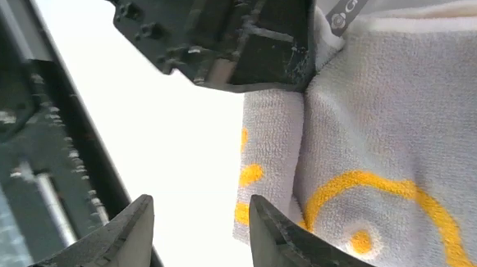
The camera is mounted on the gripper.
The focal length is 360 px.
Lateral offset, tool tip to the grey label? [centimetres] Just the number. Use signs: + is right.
+7.0
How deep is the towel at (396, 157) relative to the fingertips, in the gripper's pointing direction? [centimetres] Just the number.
2.9
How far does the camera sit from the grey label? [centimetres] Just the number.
17.7
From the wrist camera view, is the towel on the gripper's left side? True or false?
False.
